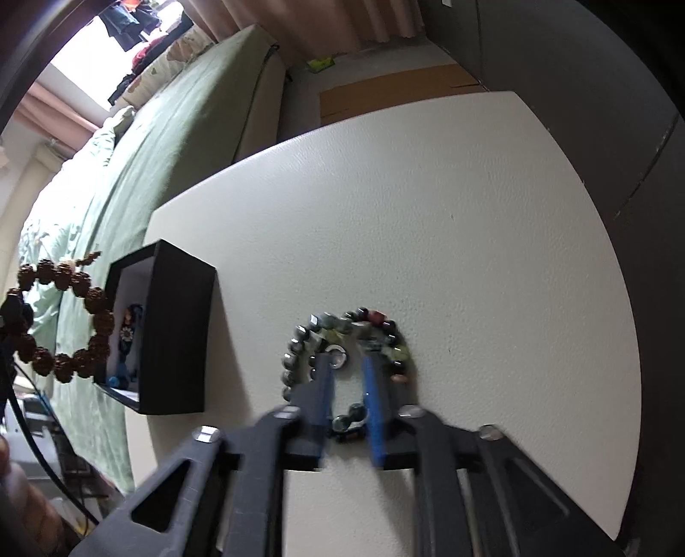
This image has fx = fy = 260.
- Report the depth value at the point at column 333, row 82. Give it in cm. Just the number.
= 97.0
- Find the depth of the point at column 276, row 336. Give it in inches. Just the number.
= 6.5
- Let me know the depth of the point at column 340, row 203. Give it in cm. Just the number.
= 17.5
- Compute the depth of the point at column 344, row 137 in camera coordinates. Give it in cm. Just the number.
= 19.4
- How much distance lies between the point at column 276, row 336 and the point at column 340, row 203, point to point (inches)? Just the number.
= 3.9
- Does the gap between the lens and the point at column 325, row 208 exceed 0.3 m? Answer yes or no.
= No.
